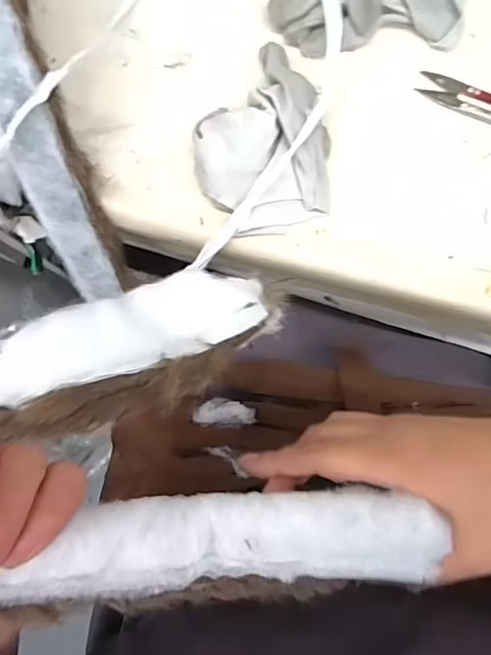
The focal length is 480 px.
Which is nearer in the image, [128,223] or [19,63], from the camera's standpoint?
[19,63]

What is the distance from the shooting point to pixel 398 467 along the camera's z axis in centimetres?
22.1

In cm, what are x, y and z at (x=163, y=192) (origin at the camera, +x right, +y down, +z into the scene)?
(-5.3, -8.9, 31.8)

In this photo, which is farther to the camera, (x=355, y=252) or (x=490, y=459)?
(x=355, y=252)

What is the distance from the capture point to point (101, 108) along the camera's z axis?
327 millimetres

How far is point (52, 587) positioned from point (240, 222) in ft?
0.706

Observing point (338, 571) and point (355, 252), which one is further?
point (355, 252)

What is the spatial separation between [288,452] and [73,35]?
307 mm

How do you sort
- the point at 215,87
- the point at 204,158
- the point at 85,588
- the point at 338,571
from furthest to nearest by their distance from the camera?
the point at 215,87 > the point at 204,158 > the point at 338,571 > the point at 85,588

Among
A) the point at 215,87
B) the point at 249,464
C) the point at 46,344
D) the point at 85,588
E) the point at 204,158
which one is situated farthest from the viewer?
the point at 215,87

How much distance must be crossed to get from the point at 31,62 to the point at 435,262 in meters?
0.268

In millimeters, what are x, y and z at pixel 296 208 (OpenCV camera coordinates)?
(34, -79, 315)

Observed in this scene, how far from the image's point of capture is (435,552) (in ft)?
0.672

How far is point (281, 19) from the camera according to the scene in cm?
32.2

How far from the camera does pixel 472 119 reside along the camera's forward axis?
330 mm

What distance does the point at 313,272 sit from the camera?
12.66 inches

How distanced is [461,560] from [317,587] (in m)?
0.063

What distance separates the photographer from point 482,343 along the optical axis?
16.10 inches

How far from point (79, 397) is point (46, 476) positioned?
7.2cm

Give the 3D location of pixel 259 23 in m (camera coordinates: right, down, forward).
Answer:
(0.010, -0.210, 0.331)

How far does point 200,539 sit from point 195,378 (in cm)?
9.0

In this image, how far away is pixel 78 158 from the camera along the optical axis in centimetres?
29.6

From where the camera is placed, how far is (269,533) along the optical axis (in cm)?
20.3
